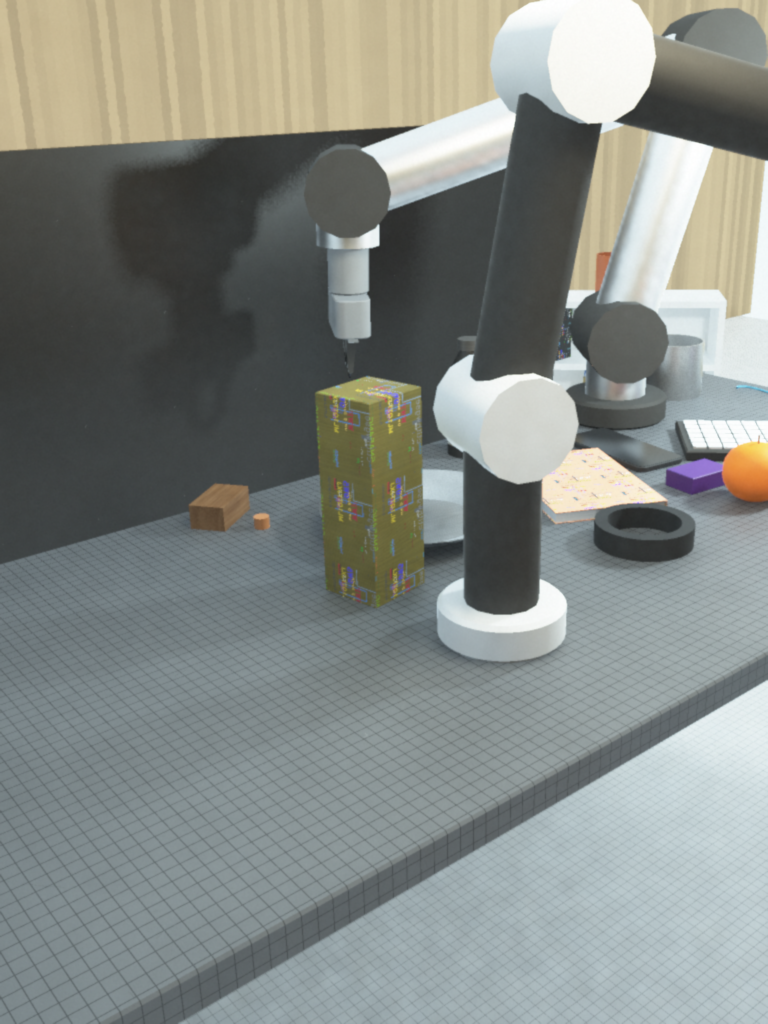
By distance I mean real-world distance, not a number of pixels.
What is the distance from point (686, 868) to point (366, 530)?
1.276 metres

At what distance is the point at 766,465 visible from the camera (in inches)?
46.15

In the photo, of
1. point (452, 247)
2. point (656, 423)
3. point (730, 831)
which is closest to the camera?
point (656, 423)

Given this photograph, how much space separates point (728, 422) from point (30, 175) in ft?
3.139

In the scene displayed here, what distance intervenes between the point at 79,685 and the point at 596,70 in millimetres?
617

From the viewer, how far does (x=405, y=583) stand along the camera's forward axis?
3.334 ft

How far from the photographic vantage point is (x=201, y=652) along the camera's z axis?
3.035 feet

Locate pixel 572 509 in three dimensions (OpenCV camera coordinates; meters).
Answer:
(0.207, -0.003, 1.171)

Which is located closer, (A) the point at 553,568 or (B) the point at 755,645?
(B) the point at 755,645

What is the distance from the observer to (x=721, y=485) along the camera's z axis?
1.259 m

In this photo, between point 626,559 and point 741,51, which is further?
point 741,51

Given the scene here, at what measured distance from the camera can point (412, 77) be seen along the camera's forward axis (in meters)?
4.511

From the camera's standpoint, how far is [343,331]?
1412mm

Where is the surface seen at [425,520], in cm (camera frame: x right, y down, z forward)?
(4.6, 0.9, 117.9)

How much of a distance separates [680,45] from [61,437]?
0.963 m

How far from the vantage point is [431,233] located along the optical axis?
1.751 metres

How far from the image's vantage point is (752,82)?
0.806 metres
